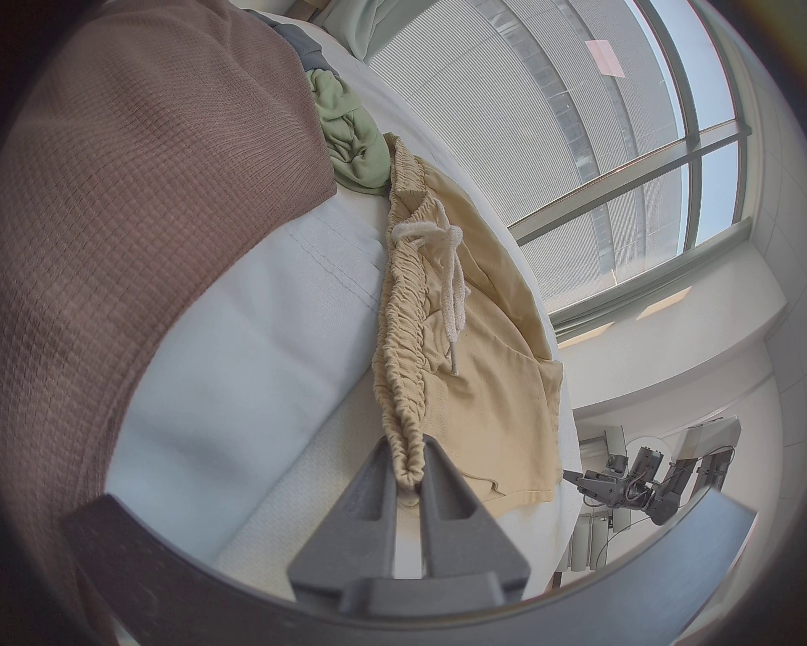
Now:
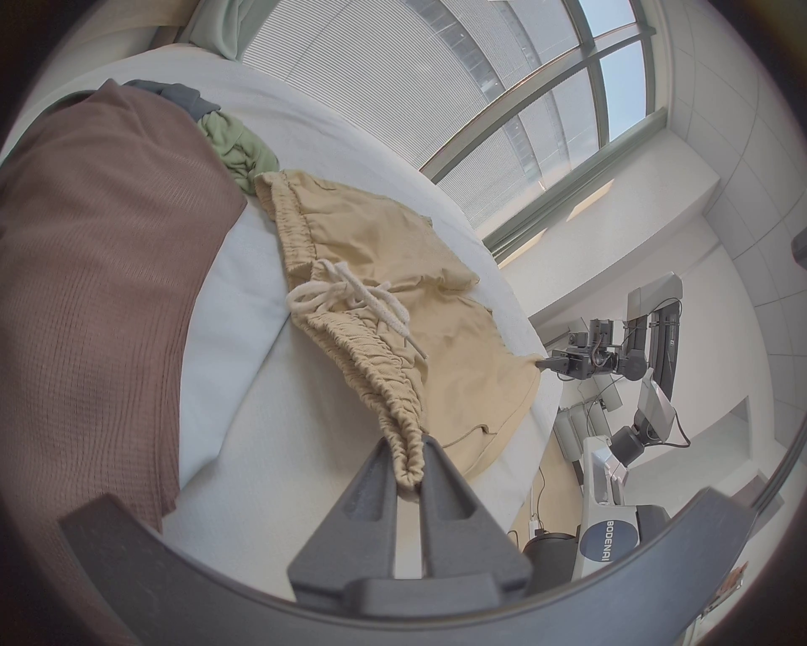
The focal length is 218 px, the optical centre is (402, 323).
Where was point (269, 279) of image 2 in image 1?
[332, 329]
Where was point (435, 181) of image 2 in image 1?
[518, 242]
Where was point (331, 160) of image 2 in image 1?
hidden
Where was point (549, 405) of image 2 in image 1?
[573, 524]
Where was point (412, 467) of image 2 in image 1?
on the gripper
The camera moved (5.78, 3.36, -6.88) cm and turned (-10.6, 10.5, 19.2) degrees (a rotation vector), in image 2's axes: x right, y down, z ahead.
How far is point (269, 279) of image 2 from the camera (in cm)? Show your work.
In image 1: (332, 329)
Lens distortion: too large to triangulate
Depth by eye ≈ 15.3 cm
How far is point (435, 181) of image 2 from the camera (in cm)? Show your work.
In image 1: (518, 242)
Lens distortion: too large to triangulate
Depth by eye ≈ 132.6 cm
